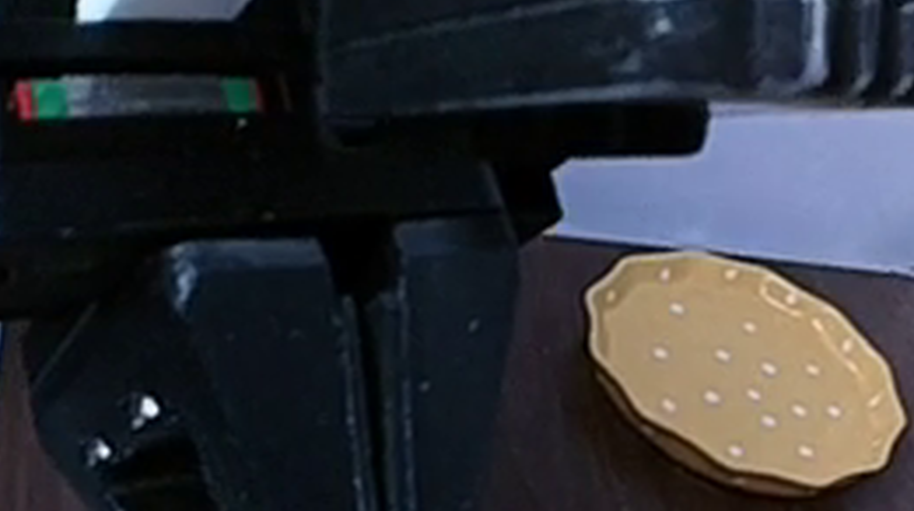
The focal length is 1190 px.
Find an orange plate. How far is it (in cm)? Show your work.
Location: (744, 362)
Opposite edges: (587, 298), (891, 450)
Size in pixels = sqrt((891 - 587)**2 + (450 - 298)**2) = 340 px
Actual size ~ 19.2 cm
Depth = focal length * actual size / size in pixels = 1190 * 19.2 / 340 = 67.2 cm
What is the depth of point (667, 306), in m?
0.70
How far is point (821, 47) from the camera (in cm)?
7.2
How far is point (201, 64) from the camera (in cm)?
13.3
